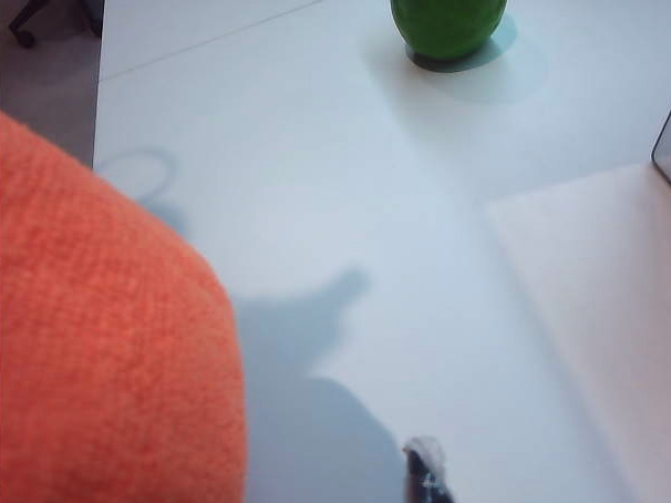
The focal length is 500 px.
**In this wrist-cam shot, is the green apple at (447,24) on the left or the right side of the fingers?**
Right

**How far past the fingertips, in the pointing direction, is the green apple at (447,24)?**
30.5 cm

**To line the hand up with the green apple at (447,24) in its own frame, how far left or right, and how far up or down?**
Right by 6.4 cm, then up by 4.2 cm

